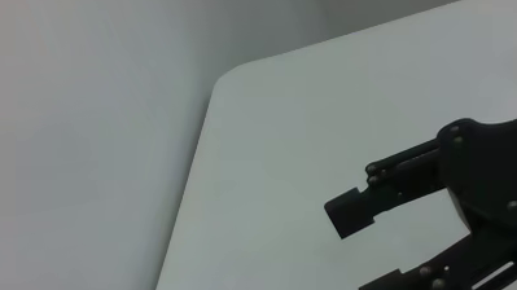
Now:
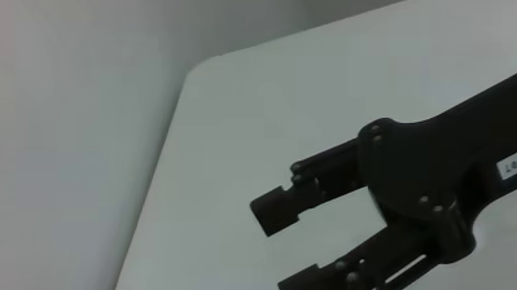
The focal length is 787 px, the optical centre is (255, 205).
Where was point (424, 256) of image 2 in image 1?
[512, 264]
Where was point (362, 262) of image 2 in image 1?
[447, 268]
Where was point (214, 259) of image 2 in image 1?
[262, 257]
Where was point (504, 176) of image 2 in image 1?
out of view
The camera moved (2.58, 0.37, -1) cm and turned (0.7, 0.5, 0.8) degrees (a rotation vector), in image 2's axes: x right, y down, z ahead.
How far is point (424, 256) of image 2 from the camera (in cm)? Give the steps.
In image 1: (512, 264)
Lens distortion: small
Corrected for the turn = (512, 264) rotated by (-0.7, -0.5, -0.8) degrees = (506, 270)
Shift in x = 506 - 424 = 82 px
Pixels from centre = 506 - 255 = 251 px
Depth = (focal length * move right - pixels from centre * move ahead) / shift = (787 * 2.58 - 251 * (-1)) / 82 = (2030.46 - (-251)) / 82 = 2281.46 / 82 = 27.8 cm
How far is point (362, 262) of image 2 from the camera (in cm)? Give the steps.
In image 1: (447, 268)
Lens distortion: small
Corrected for the turn = (447, 268) rotated by (-0.7, -0.5, -0.8) degrees = (441, 275)
Shift in x = 441 - 362 = 79 px
Pixels from centre = 441 - 255 = 186 px
Depth = (focal length * move right - pixels from centre * move ahead) / shift = (787 * 2.58 - 186 * (-1)) / 79 = (2030.46 - (-186)) / 79 = 2216.46 / 79 = 28.1 cm
